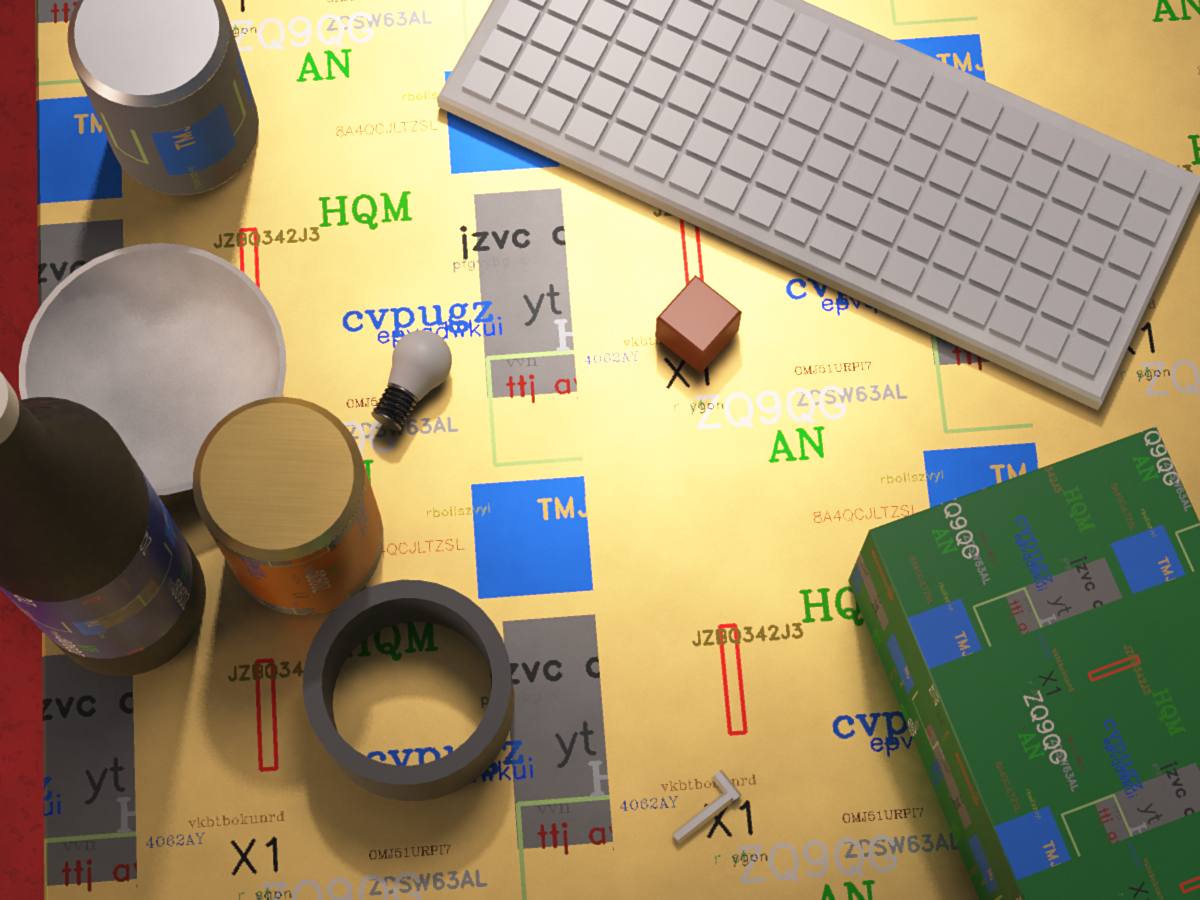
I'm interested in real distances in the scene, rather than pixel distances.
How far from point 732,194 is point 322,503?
0.903ft

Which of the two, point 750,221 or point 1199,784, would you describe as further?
point 750,221

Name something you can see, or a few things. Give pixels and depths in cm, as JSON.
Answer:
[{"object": "cube", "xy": [698, 323], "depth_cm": 114.5}, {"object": "can", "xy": [166, 89], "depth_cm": 109.1}]

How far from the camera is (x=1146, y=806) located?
1014 mm

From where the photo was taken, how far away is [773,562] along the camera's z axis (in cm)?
114.1

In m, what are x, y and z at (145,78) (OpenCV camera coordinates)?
(-0.206, -0.168, 1.093)

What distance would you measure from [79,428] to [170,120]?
0.735 ft

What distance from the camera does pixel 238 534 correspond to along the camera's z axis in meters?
1.030

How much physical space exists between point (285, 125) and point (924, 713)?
0.432m

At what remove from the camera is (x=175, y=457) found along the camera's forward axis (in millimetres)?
1149

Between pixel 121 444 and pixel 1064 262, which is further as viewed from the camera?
pixel 1064 262

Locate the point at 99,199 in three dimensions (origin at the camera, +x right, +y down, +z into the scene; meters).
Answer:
(-0.248, -0.124, 1.194)

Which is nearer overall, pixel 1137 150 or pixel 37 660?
pixel 1137 150

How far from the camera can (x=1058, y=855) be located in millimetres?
1008

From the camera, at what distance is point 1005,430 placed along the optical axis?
3.806 ft

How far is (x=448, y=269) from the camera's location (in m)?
1.184

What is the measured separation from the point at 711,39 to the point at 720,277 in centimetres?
12.1

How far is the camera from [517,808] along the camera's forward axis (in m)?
1.107
